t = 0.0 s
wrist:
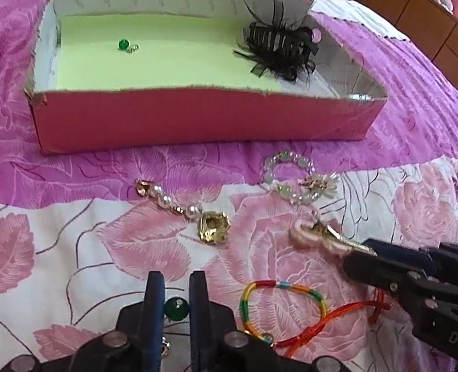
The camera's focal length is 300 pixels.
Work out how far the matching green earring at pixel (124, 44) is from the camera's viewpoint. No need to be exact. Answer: 23cm
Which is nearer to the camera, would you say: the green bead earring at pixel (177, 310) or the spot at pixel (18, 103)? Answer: The green bead earring at pixel (177, 310)
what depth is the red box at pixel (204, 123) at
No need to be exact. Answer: 18cm
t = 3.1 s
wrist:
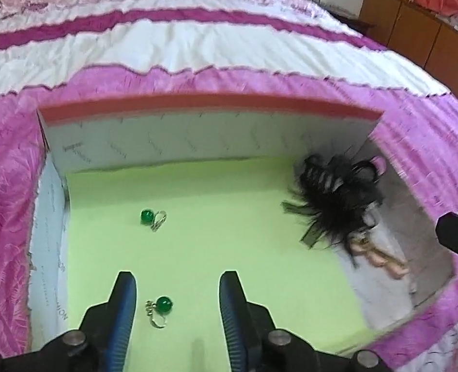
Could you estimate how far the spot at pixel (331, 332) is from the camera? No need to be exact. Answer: 17cm
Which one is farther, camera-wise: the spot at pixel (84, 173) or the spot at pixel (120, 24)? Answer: The spot at pixel (120, 24)
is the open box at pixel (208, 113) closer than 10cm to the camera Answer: No
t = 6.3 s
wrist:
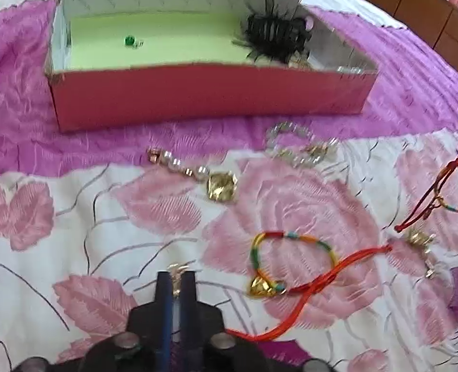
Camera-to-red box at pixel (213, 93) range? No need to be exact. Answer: 19cm
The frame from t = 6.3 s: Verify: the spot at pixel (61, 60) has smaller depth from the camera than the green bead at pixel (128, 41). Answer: Yes
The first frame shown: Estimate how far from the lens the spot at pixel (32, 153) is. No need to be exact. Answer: 15cm
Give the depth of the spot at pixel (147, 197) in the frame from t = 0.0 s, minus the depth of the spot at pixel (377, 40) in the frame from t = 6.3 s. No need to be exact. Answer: -35cm
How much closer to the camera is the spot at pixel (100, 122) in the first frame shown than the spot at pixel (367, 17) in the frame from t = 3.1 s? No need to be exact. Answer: 168cm
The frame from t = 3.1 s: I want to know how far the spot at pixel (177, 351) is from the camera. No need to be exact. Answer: 15cm
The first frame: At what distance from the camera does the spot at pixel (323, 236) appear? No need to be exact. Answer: 18cm
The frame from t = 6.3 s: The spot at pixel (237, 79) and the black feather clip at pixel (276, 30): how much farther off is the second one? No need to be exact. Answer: 11cm
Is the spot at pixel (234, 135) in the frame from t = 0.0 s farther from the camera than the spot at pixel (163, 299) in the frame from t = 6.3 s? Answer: Yes
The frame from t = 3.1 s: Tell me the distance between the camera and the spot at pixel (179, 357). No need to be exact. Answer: 15cm
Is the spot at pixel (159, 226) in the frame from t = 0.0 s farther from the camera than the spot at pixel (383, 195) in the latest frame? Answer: No
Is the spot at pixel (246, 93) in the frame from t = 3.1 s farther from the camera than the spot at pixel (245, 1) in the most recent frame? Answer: No
